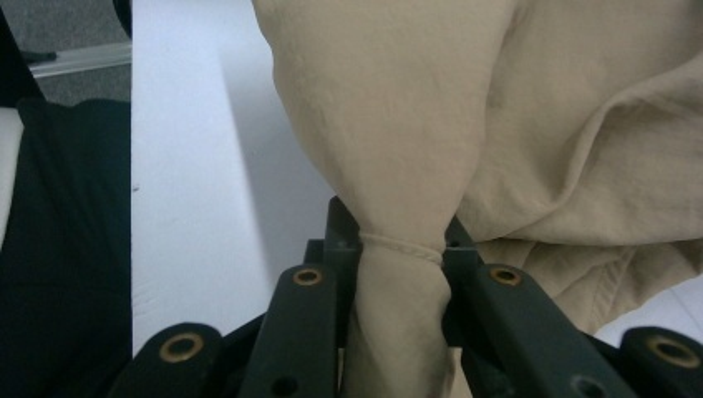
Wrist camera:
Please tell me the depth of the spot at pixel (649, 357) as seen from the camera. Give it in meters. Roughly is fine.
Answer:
0.06 meters
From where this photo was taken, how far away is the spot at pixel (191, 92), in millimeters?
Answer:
182 millimeters
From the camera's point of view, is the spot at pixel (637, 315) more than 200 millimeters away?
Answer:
nope
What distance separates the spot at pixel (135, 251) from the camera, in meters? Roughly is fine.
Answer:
0.14 meters
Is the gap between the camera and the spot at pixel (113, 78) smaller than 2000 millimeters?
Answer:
yep
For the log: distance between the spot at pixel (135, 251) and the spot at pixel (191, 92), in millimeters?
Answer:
86 millimeters
